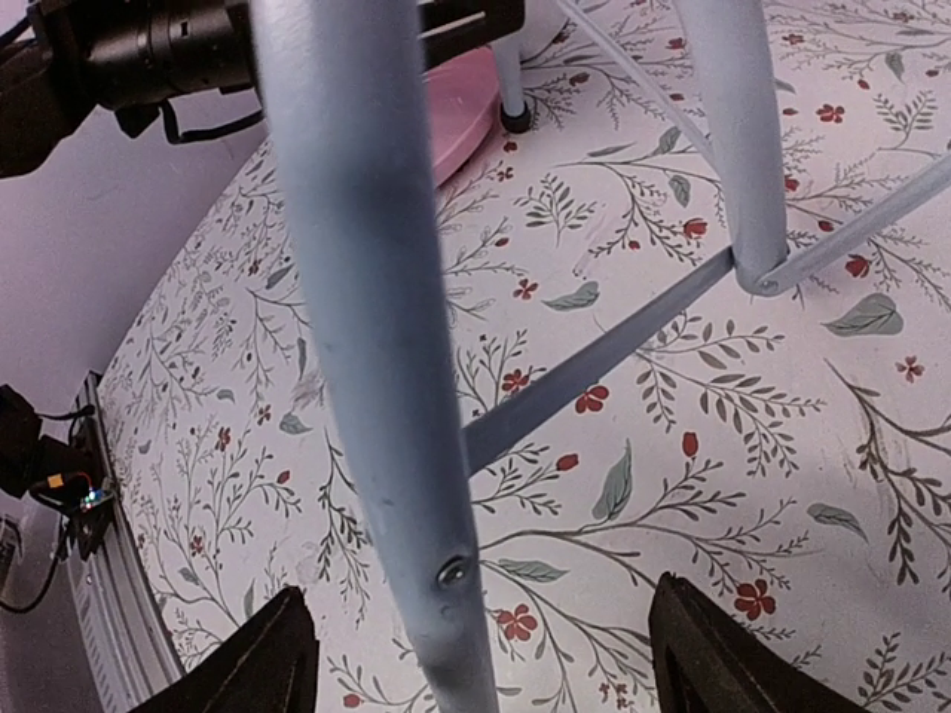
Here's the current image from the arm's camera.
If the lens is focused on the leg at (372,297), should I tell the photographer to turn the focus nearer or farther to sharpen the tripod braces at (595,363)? Farther
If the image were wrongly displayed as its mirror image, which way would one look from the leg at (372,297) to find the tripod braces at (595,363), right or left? Left
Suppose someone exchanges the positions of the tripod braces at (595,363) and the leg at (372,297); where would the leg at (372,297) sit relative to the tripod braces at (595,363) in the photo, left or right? Right
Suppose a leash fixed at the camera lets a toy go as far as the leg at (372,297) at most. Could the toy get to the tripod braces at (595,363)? No
